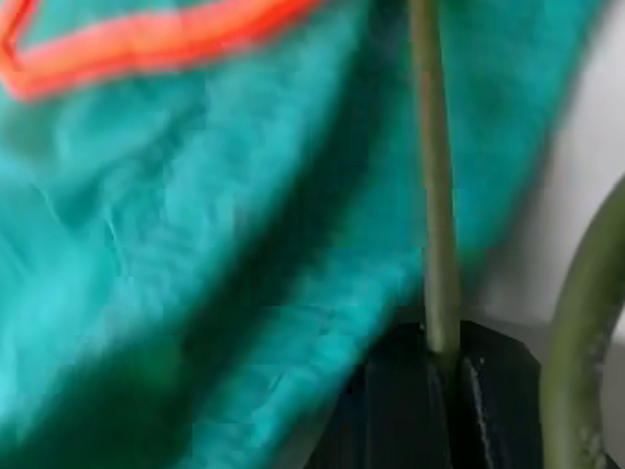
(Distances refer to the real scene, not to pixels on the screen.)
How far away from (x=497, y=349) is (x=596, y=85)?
0.03 meters

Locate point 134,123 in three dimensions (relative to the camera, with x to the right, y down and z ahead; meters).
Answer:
(-0.024, -0.015, 0.102)

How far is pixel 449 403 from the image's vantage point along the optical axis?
0.07 metres

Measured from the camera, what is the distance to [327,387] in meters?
0.08

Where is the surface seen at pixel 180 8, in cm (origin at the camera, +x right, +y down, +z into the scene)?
(-1.7, -2.9, 9.4)

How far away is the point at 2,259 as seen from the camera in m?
0.13

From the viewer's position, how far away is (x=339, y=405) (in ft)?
0.24

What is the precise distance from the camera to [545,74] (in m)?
0.08

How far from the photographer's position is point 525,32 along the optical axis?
0.250ft

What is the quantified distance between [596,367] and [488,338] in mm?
19

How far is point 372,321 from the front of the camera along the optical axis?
0.262 ft

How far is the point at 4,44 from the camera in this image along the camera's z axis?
0.13m

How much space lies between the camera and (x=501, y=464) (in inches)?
2.43

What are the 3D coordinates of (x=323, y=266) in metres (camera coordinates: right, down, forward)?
(0.001, 0.004, 0.087)

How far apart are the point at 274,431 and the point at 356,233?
2.5 cm

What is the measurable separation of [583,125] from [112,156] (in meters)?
0.06
